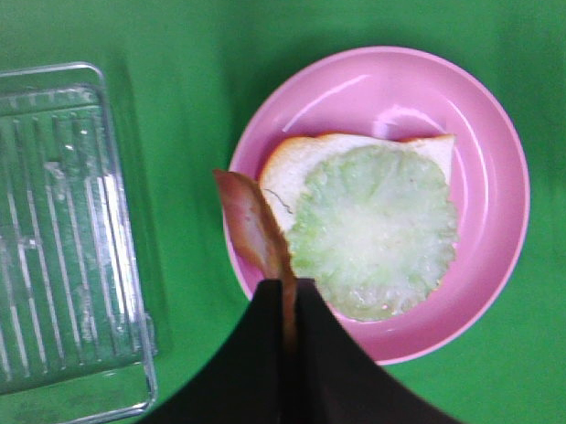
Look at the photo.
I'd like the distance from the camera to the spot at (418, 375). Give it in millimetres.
It's roughly 348 millimetres from the lens.
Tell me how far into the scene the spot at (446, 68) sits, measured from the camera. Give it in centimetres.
About 28.7 centimetres.
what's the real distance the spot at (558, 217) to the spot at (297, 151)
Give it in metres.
Close to 0.218 metres.
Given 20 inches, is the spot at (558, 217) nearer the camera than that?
yes
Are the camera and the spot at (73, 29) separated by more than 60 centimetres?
no
